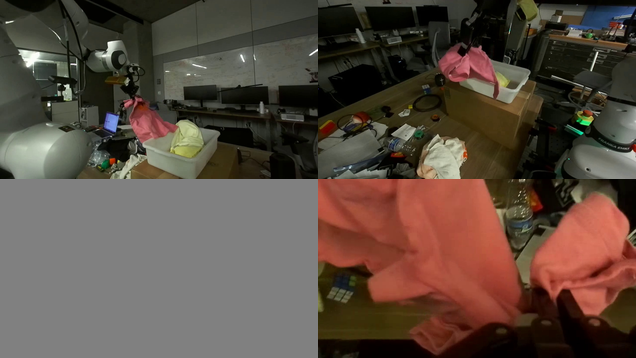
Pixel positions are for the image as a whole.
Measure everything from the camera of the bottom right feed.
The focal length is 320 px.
Operator: What distance is the spot at column 415, row 318 from the camera at? Use centimeters. Number only.
Robot: 113.3
Operator: Estimate depth: the pink-red garment @ column 441, row 216. Use centimeters. Number only.
Robot: 16.6
Operator: The spot at column 577, row 308 vs the spot at column 489, row 181, which is nearer the lens?
Robot: spot at column 577, row 308
Operator: What is the distance between the camera and the spot at column 635, row 348? Use centimeters. Number only.
Robot: 9.9
Operator: Guess how far the spot at column 373, row 220 is from the lens. Use centimeters. Number only.
Robot: 17.3
Operator: From where this photo was taken, how far away is the spot at column 474, row 301? Use centimeters. Number only.
Robot: 15.8
Operator: What's the range from the camera to the spot at column 616, row 237? Use centimeters. Number only.
Robot: 15.4
